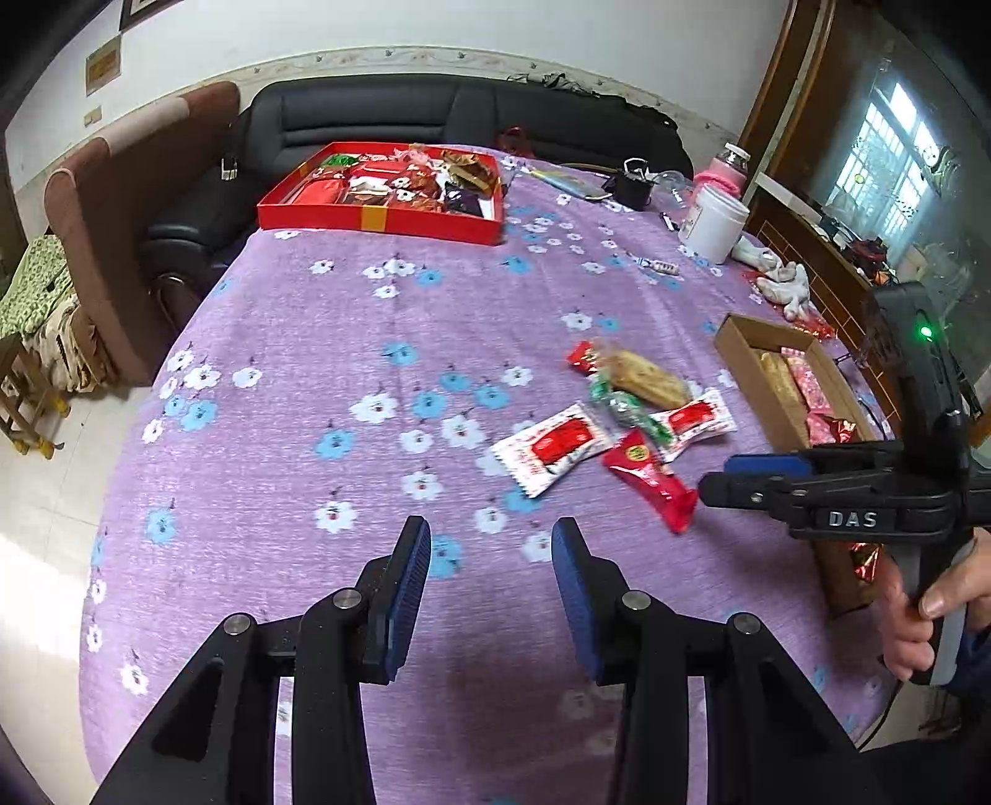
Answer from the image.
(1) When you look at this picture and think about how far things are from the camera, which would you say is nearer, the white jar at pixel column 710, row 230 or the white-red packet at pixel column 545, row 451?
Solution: the white-red packet
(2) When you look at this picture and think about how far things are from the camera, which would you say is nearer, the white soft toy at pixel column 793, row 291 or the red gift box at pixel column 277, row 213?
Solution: the red gift box
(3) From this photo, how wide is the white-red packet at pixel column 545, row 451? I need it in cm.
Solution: about 3.5 centimeters
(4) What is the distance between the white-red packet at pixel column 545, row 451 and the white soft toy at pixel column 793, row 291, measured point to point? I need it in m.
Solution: about 0.557 meters
